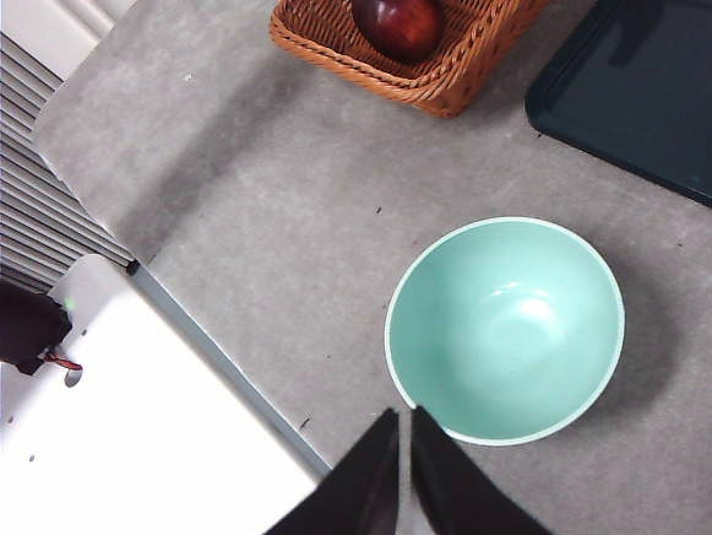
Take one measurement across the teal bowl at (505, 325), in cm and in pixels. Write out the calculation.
Physical size ≈ 11.7 cm
Opposite edges: (413, 263), (598, 395)
Size in pixels = √((598 − 413)² + (395 − 263)²) = 227 px
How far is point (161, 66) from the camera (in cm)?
58.6
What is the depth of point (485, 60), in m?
0.377
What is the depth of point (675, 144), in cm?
33.0
